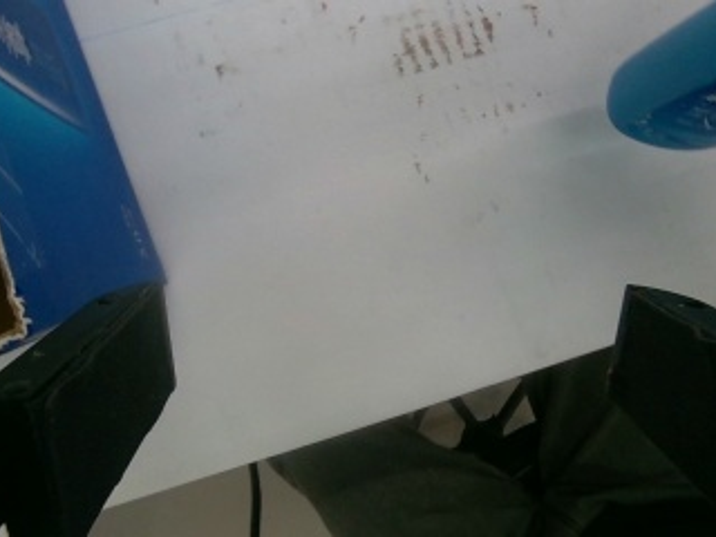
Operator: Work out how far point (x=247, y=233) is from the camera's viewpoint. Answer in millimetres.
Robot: 319
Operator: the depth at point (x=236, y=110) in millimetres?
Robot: 311
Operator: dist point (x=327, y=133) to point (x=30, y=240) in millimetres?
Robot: 197
